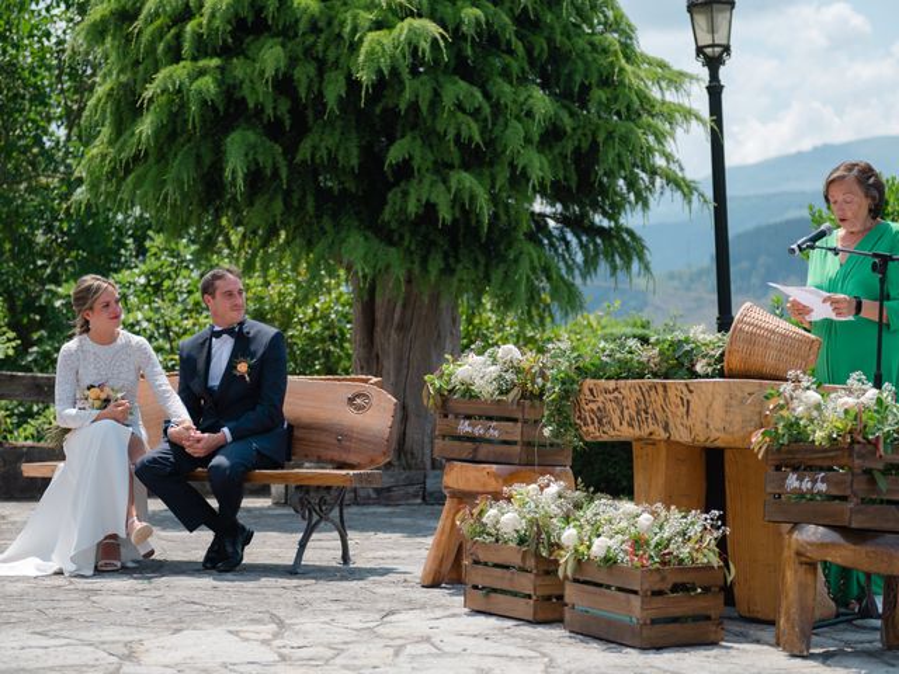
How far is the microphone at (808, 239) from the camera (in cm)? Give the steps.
Edges: (789, 254), (832, 227)
Actual size parallel to the image plane: about 24.9 cm
Size in pixels = sqrt((832 - 789)^2 + (254 - 227)^2) = 51 px
Focal length: about 1450 px
Distance from the camera = focal length * actual size / size in pixels = 1450 * 24.9 / 51 = 707.9 cm
